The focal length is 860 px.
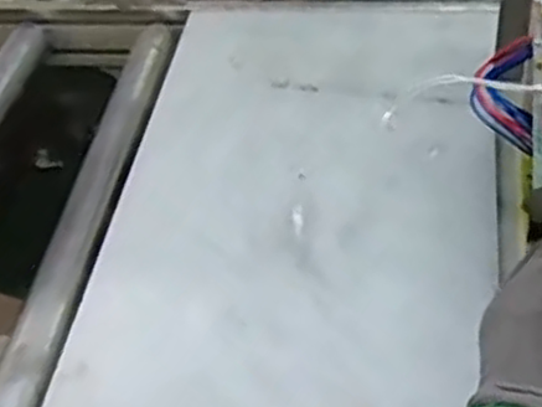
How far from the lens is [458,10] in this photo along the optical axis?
35.18 inches

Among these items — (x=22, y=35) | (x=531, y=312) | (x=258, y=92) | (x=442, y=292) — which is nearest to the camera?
(x=531, y=312)

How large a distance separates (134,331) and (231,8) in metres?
0.447

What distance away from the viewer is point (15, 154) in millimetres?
1836

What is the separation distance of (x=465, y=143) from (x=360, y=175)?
9.5cm

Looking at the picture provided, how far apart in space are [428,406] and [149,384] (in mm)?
185

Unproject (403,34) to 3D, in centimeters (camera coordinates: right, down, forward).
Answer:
(13.6, -17.3, 87.2)

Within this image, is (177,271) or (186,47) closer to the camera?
(177,271)

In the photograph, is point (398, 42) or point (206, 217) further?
point (398, 42)

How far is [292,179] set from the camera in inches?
28.63

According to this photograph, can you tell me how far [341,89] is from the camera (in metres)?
0.813

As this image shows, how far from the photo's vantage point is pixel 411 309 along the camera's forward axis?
24.58 inches

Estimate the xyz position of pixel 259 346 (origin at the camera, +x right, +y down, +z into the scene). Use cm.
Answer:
(-0.7, 9.8, 59.6)

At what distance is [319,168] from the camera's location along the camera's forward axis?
2.414ft

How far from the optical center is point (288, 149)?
754mm

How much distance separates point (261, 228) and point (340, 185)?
0.084 meters

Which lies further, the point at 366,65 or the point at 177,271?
the point at 366,65

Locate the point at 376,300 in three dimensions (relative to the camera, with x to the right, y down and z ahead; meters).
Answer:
(0.077, 0.071, 0.631)

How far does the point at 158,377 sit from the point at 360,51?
412 mm

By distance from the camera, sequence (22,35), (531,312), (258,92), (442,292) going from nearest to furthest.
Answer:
(531,312)
(442,292)
(258,92)
(22,35)

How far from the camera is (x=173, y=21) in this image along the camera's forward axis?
0.955 m

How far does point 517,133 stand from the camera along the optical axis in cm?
59.9

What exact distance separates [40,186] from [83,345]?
1296 mm
